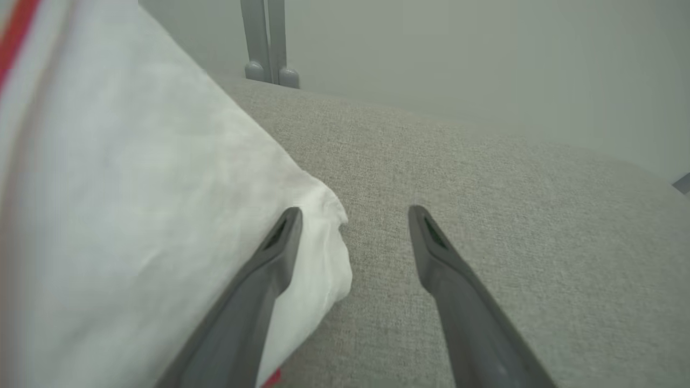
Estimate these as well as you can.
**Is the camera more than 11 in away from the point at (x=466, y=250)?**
no

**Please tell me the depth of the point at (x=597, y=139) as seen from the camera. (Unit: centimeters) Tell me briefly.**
The depth of the point at (x=597, y=139) is 54.1 cm.

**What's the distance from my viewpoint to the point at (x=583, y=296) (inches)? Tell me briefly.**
The point at (x=583, y=296) sits 6.5 in from the camera.

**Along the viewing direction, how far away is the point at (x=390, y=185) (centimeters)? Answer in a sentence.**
The z-distance from the camera to the point at (x=390, y=185) is 19.9 cm.

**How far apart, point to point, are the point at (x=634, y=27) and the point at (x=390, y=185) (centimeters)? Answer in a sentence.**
The segment joining the point at (x=634, y=27) and the point at (x=390, y=185) has a length of 53.3 cm.

